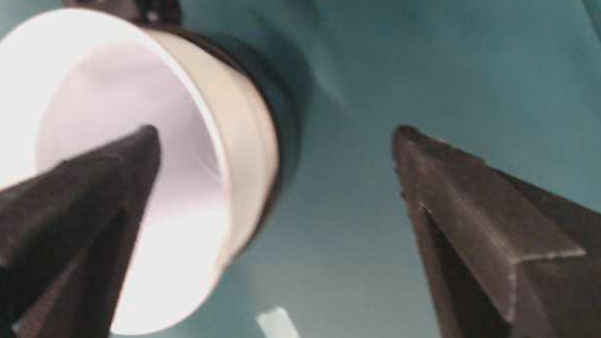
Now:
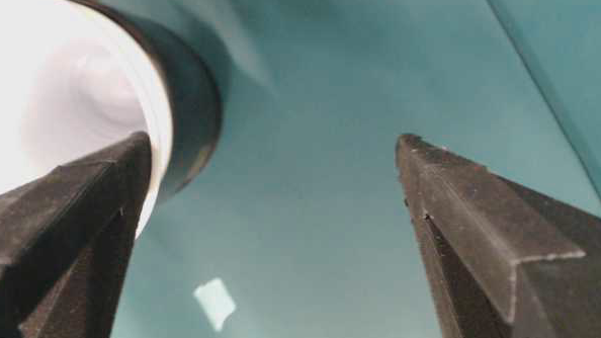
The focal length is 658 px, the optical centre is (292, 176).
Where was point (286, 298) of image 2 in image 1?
[355, 329]
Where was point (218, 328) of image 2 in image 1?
out of view
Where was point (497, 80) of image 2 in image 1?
[598, 122]
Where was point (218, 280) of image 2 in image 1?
[282, 310]
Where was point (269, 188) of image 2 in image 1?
[345, 218]
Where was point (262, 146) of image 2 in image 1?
[341, 173]
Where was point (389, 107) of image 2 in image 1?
[480, 142]
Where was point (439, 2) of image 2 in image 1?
[545, 35]
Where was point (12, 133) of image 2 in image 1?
hidden
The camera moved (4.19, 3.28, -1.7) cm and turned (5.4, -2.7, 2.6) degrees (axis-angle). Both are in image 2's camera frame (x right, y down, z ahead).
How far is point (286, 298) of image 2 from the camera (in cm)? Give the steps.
Same point in image 1: (355, 329)
Lens distortion: small
Without the rotation = (355, 329) rotated by (-5.4, 2.7, -2.6) degrees = (397, 393)
Shift in x = 397 - 286 = 111 px
Pixels from centre = 397 - 292 = 105 px
Depth = (focal length · move right - pixels from centre · move ahead) / shift = (658 · 4.19 - 105 · (-1.7)) / 111 = (2757.02 - (-178.5)) / 111 = 2935.52 / 111 = 26.4 cm
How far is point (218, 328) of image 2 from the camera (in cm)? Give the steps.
Same point in image 1: out of view, so can't triangulate
Depth ≈ 27.2 cm
